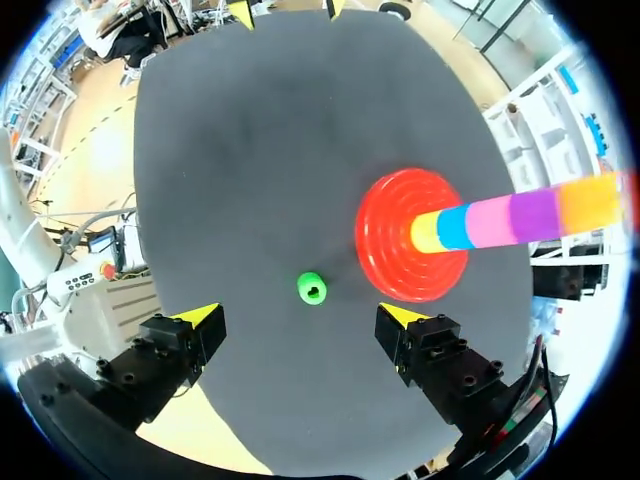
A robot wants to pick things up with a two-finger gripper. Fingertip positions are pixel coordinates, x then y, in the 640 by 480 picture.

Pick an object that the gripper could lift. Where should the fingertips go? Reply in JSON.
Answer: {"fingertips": [[290, 292], [332, 279]]}

